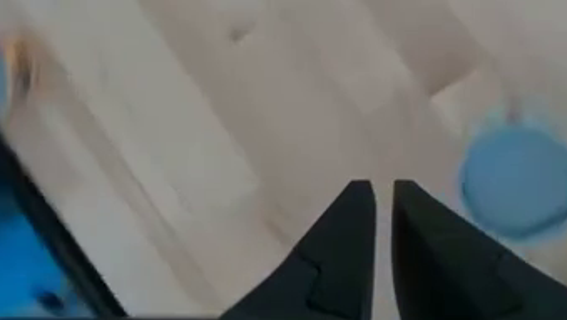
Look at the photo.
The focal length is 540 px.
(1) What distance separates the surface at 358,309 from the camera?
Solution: 62 mm
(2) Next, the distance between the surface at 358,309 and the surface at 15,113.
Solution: 521 mm
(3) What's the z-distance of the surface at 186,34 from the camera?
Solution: 424 mm
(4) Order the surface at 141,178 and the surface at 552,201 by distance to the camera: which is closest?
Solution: the surface at 552,201
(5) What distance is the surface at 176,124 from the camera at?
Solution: 448 mm
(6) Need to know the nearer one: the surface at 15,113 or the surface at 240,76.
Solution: the surface at 240,76
